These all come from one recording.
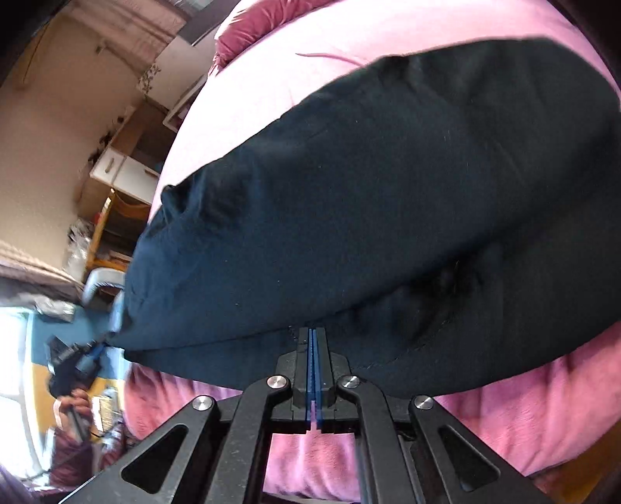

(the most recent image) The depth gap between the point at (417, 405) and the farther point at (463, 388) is 3.3 cm.
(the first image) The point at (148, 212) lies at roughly 119.5 cm from the camera.
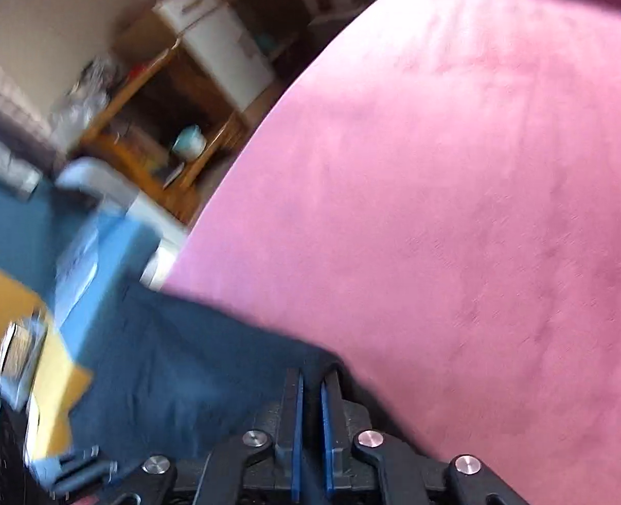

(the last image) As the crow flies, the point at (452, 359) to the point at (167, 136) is 153.1 cm.
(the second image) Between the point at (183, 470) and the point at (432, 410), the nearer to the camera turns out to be the point at (183, 470).
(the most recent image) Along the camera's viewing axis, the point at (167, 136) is 133.3 cm out.
